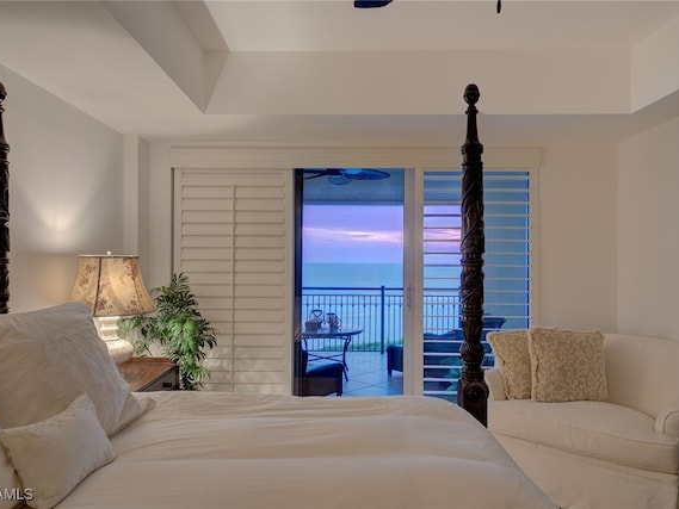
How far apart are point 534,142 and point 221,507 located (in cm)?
319

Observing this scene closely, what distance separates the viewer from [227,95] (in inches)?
98.8

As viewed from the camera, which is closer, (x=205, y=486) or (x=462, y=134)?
(x=205, y=486)

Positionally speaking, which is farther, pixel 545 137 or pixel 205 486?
pixel 545 137

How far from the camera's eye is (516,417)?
7.83 ft

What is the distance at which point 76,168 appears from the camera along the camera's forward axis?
2.37m

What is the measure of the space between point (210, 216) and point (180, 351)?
1.08 m

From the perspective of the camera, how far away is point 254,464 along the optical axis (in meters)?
1.06

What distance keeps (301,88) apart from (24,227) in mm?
1711

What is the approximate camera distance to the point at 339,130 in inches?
111

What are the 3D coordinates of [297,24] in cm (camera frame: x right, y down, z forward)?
(-24, -129, 222)

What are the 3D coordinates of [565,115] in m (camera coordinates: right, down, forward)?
(1.42, -0.88, 2.52)

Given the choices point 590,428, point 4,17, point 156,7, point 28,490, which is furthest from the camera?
point 590,428

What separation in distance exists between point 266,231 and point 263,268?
30cm

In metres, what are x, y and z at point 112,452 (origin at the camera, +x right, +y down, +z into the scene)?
(-0.64, 0.56, 1.11)

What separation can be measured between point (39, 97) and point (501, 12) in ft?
8.18

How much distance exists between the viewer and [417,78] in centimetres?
252

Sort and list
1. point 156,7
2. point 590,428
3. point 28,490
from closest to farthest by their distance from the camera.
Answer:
point 28,490
point 156,7
point 590,428

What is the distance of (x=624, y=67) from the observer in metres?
2.48

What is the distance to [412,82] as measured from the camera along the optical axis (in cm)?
252

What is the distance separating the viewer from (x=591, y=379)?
2.50m

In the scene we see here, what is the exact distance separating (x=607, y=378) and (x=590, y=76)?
1.93 metres

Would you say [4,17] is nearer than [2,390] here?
No
